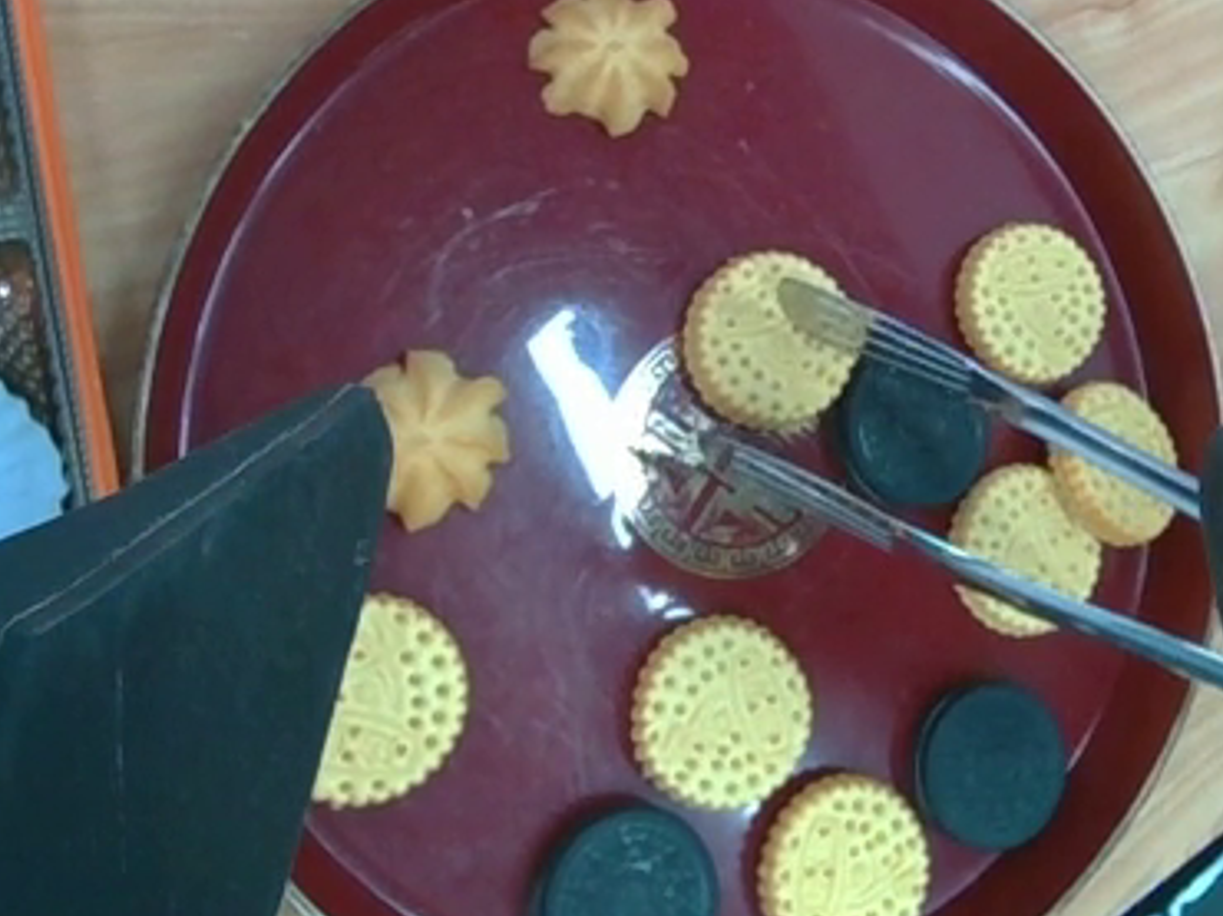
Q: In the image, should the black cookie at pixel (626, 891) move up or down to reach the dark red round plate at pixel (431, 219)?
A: up
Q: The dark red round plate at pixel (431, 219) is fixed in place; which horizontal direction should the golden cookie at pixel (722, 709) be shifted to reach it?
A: left
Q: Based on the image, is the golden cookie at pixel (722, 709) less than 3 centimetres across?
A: No
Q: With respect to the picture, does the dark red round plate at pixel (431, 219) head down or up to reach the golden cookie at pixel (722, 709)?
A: down
